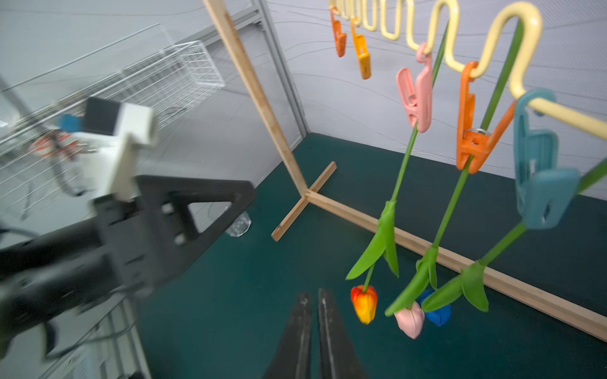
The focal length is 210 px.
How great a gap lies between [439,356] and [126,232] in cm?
42.0

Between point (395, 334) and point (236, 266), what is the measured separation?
376 mm

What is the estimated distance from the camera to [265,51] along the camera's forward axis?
0.66 metres

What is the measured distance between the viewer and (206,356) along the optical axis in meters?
0.41

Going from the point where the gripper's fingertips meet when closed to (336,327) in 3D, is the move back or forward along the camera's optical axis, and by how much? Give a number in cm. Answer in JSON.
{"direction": "back", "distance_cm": 2.2}

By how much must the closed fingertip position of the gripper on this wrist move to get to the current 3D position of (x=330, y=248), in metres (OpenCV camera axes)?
(0.045, 0.085, 0.398)

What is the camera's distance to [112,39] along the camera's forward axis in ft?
1.40

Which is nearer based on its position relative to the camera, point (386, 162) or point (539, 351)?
point (539, 351)

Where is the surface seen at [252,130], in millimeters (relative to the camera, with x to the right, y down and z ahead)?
(-185, -169, 705)

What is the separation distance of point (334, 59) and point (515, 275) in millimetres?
591

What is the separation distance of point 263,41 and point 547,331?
2.756ft

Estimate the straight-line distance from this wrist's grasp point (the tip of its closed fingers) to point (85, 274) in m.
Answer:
0.17

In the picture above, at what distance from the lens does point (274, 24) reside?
25.45 inches

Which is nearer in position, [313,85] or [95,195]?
[95,195]

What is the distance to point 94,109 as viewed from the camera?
0.17 meters

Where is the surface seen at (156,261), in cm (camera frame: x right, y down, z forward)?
(-10.5, 4.9, 14.7)

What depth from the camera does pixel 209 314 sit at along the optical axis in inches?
18.43

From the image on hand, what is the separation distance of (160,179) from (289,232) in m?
0.42

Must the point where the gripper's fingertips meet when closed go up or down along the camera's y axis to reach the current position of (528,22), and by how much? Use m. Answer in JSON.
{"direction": "up", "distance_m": 0.120}

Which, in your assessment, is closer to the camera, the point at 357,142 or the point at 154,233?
the point at 154,233

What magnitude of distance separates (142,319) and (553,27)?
0.95 m

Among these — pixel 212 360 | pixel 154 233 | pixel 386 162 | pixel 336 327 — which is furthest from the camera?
pixel 386 162

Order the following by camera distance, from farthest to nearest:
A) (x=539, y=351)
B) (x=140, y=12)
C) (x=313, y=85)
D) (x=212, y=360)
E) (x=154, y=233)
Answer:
(x=313, y=85)
(x=140, y=12)
(x=212, y=360)
(x=539, y=351)
(x=154, y=233)

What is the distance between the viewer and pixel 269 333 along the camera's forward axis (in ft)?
1.34

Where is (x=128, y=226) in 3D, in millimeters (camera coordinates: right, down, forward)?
(-127, 27, 150)

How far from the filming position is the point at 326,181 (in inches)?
25.63

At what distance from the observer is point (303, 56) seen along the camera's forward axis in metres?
0.65
